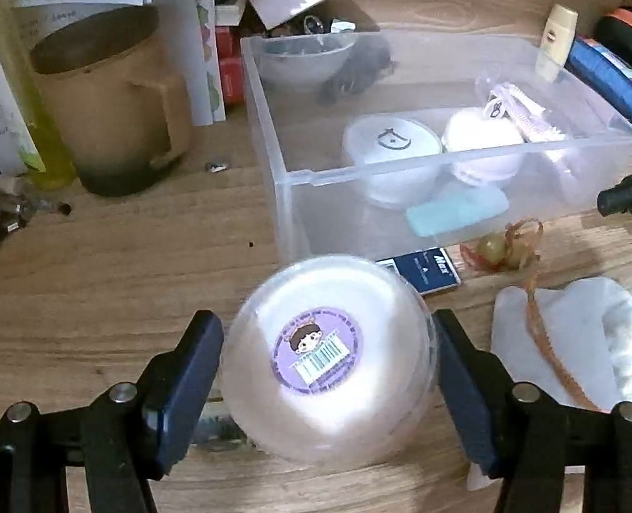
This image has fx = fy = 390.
wooden desk pixel: (106, 265)
depth reading for the tan mug @ (106, 108): 19 cm
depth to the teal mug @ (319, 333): Not in the image
depth separation the spot at pixel (402, 362) to the spot at pixel (57, 14): 9 cm
pale round tub in frame: Yep
